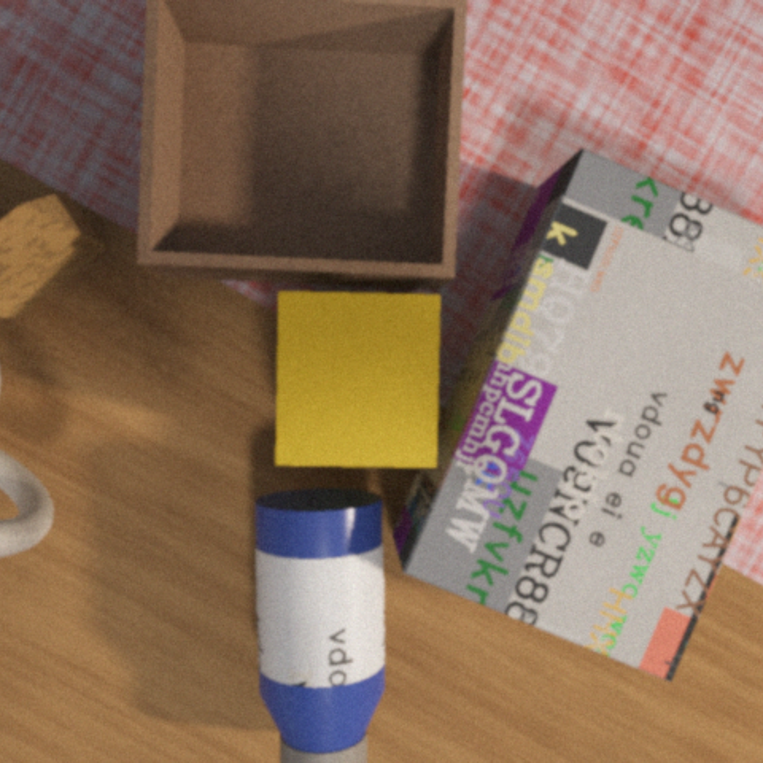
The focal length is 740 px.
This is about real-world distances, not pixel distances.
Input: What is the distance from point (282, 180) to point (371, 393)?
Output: Around 3.8 inches
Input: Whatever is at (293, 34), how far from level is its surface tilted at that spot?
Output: Around 90 degrees
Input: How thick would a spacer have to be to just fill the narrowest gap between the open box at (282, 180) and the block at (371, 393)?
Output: Around 0.3 inches
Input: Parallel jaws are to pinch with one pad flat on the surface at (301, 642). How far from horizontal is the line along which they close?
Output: Around 75 degrees
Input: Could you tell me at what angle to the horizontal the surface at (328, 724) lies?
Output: Around 25 degrees
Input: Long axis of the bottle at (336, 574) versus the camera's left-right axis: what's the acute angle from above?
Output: Around 89 degrees
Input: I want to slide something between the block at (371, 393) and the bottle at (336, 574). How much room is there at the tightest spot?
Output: Around 0.6 inches
